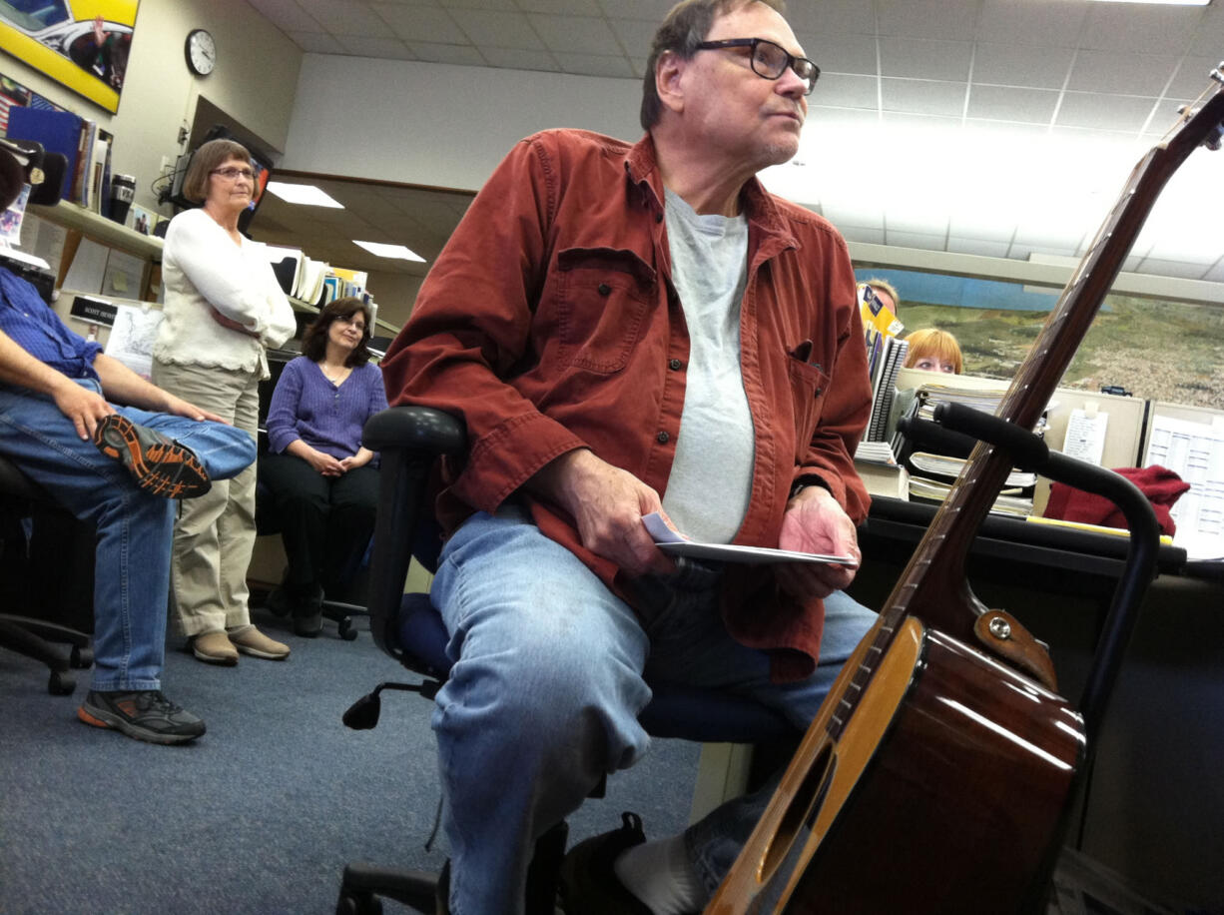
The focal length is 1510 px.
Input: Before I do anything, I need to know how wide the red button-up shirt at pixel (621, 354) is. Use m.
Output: ~0.63 m
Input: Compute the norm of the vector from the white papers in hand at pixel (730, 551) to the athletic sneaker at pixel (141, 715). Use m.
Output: ~1.61 m
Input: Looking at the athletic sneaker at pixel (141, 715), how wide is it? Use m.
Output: ~0.09 m
